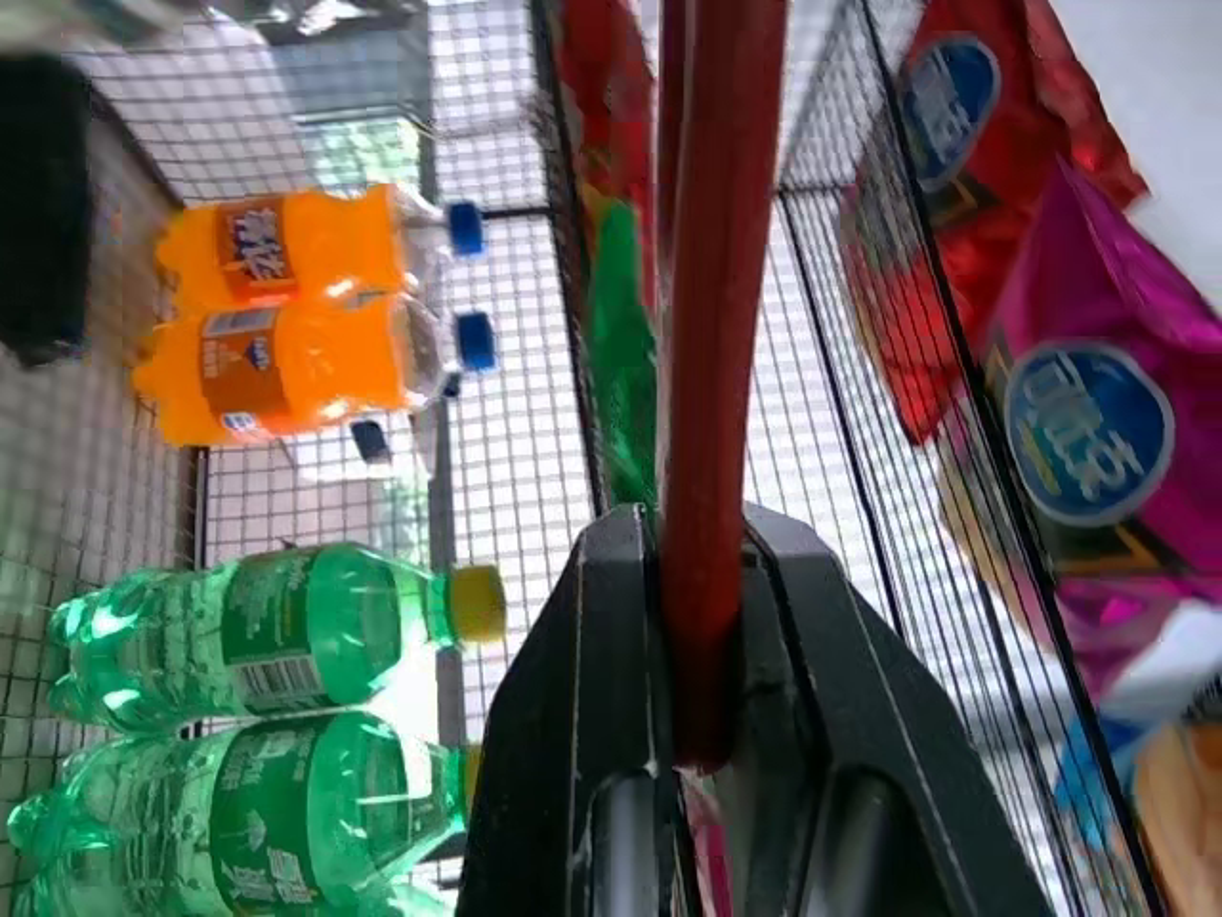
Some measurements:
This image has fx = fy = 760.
Confirm or deny: the cap at pixel (478,593) is wider than 4 cm.
(A) Yes
(B) No

(B) No

Give an estimate of the overall length of the bottle at pixel (302,629).
(A) 7.8 cm
(B) 35.9 cm
(C) 16.7 cm
(D) 77.0 cm

(C) 16.7 cm

